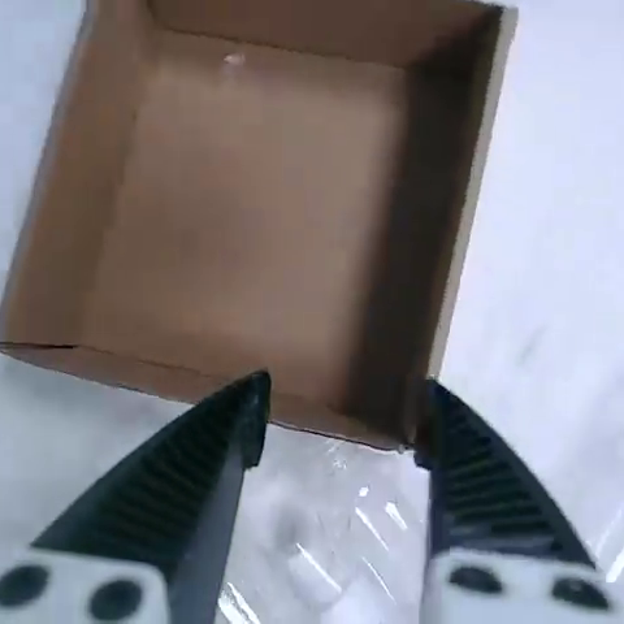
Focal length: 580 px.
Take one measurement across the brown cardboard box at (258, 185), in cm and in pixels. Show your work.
True size ≈ 15.5 cm
Edges: (49, 138), (468, 233)
Apparent size = √((468 - 49)² + (233 - 138)²) = 430 px
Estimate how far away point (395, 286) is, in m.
0.250
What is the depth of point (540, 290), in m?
0.238
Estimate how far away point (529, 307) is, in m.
0.238
